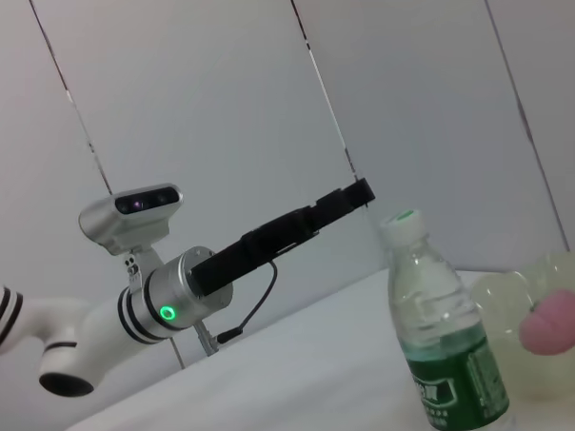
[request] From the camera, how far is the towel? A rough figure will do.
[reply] I can't see the towel here.
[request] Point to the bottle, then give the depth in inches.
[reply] 446,352, 15 inches
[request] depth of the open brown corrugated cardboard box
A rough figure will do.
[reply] I can't find the open brown corrugated cardboard box in this picture.
